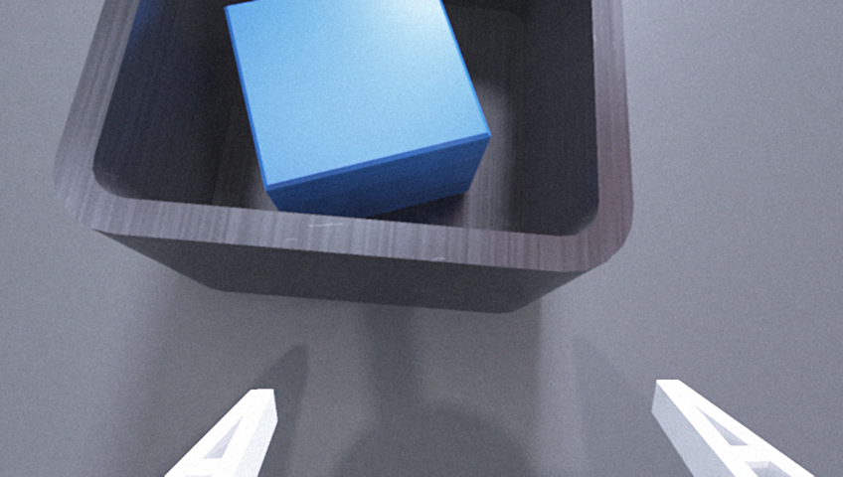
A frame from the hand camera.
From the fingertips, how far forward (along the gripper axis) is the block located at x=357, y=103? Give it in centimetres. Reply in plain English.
In the pointing direction, the distance still to close between the jaws and the block located at x=357, y=103 is 5.2 centimetres.
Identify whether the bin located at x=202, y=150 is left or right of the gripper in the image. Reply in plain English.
To center on the bin located at x=202, y=150, the arm must translate left.
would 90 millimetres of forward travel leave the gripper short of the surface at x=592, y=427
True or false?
False.
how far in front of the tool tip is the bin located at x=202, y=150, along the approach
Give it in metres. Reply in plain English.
For the fingertips to be even with the bin located at x=202, y=150, the arm must advance 0.071 metres.
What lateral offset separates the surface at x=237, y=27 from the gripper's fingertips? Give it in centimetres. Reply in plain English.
For the fingers to line up with the surface at x=237, y=27, the hand should shift 6.3 centimetres left.
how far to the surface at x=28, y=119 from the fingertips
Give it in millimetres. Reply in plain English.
The separation between the fingertips and the surface at x=28, y=119 measures 188 millimetres.
